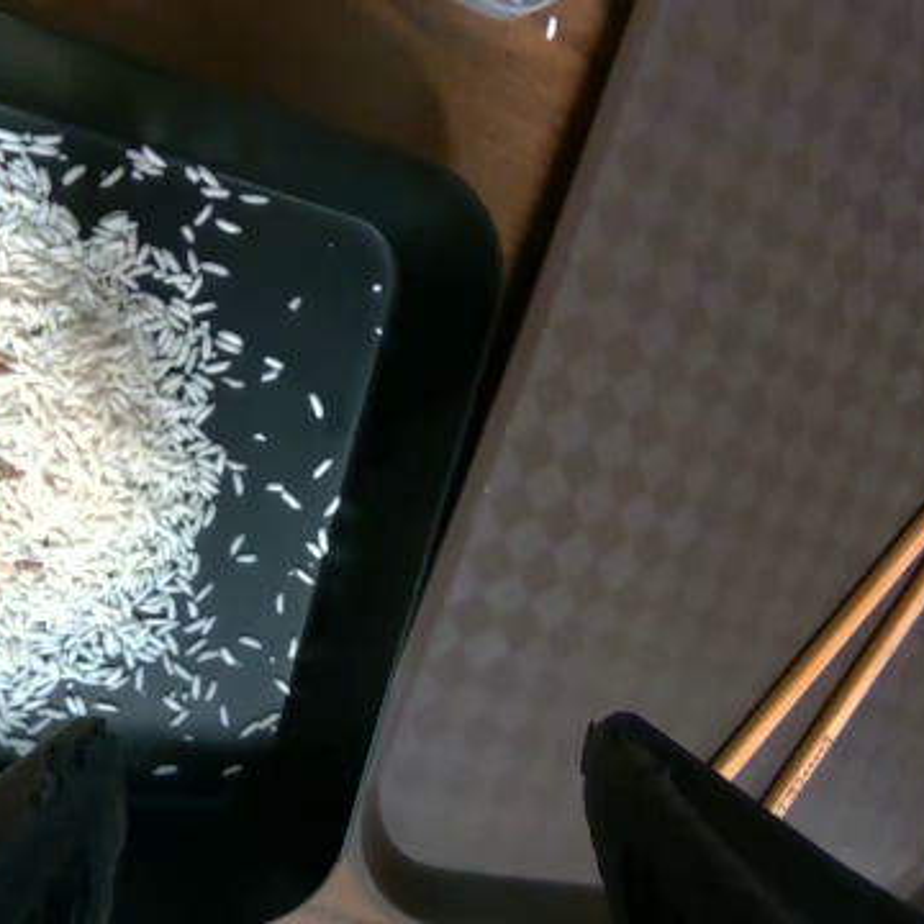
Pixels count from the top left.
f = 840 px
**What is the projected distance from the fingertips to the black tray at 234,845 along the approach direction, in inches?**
Around 3.4 in to go.

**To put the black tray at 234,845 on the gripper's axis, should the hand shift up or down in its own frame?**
It's down in the gripper's frame.

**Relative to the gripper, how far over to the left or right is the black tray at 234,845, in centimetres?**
3.0 cm left.

